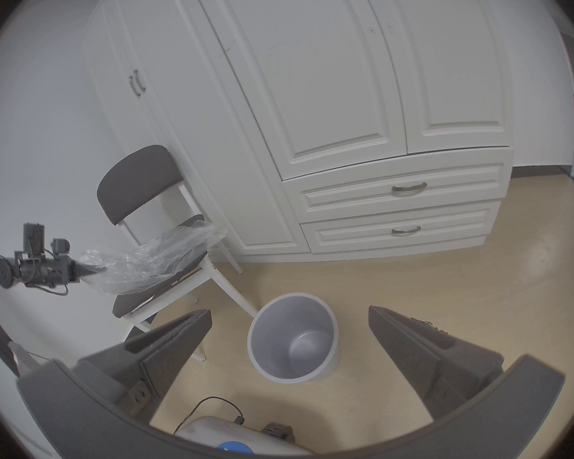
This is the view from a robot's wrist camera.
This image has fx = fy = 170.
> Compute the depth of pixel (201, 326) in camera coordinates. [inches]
3.0 in
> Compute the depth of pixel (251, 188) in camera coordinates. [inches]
24.7 in
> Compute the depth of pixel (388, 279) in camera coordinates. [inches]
24.1 in
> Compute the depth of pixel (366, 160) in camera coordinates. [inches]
17.6 in
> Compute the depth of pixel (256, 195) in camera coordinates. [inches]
25.3 in
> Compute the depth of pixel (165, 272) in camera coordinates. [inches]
15.6 in
